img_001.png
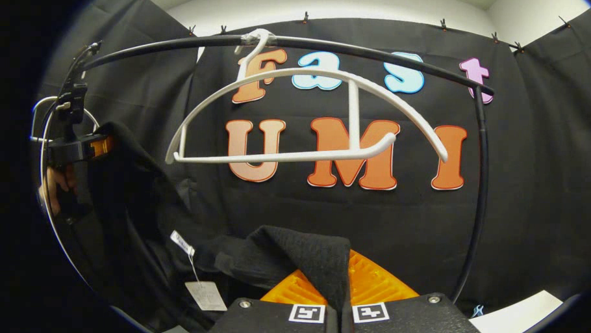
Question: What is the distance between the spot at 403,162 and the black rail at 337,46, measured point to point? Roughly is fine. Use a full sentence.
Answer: Measured point to point, the spot at 403,162 and the black rail at 337,46 are 26 inches apart.

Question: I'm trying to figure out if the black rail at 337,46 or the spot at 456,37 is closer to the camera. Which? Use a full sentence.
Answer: Looking at the black rail at 337,46 and the spot at 456,37, what sits nearer the lens is the black rail at 337,46.

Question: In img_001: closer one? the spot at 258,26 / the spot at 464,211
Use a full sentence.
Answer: Between the spot at 258,26 and the spot at 464,211, the lens is nearest to the spot at 464,211.

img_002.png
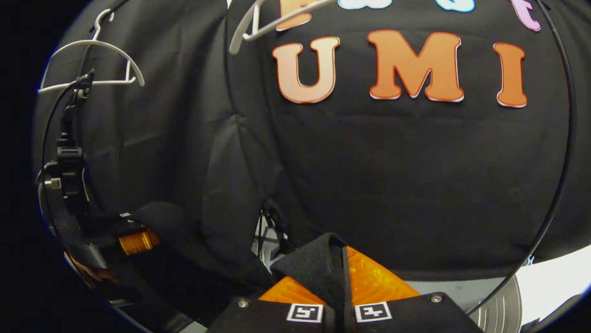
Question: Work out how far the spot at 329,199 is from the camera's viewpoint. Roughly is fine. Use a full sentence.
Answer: By my estimate, the spot at 329,199 is 39 inches from the camera.

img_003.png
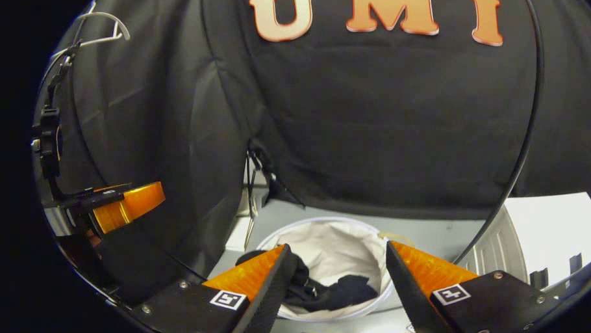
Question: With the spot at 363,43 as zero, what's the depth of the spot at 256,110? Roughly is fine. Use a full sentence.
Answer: Behind the spot at 363,43, at a greater camera distance, sits the spot at 256,110, by 17 inches.

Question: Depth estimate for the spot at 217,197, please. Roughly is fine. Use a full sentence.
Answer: In camera coordinates, the spot at 217,197 has a depth of 45 inches.

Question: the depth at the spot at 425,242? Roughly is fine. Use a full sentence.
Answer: By my estimate, the spot at 425,242 is 37 inches from the camera.

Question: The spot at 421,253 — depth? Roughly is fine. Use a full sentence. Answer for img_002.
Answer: The spot at 421,253 is at a depth of 33 inches.

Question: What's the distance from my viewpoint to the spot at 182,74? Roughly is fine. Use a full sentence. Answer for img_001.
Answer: The spot at 182,74 sits 38 inches from the camera.

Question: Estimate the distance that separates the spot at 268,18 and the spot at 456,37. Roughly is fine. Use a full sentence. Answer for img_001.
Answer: The vector from the spot at 268,18 to the spot at 456,37 has a length of 46 inches.

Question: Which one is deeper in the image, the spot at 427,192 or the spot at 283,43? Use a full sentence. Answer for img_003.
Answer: Comparing the spot at 283,43 with the spot at 427,192, the object at greater depth is the spot at 427,192.

